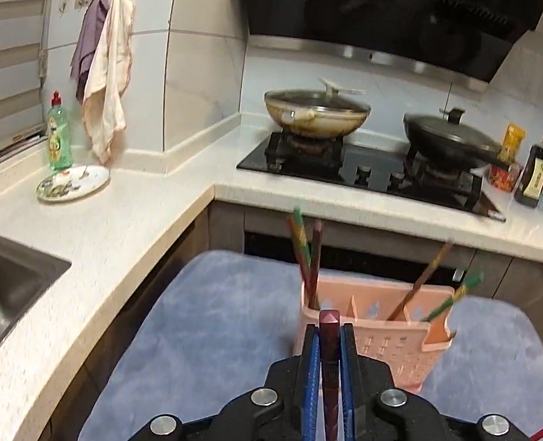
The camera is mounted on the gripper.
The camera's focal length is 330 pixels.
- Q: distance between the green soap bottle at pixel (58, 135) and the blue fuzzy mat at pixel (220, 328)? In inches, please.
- 29.0 inches.
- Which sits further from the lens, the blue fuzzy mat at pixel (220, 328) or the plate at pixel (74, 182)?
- The plate.
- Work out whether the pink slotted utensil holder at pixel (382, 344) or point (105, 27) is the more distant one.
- Point (105, 27).
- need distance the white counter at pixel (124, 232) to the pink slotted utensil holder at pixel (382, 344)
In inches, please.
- 18.7 inches.
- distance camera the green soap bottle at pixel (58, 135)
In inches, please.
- 30.4 inches.
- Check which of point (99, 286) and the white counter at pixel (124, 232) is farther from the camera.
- The white counter at pixel (124, 232).
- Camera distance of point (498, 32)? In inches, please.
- 28.7 inches.
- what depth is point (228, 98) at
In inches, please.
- 44.5 inches.
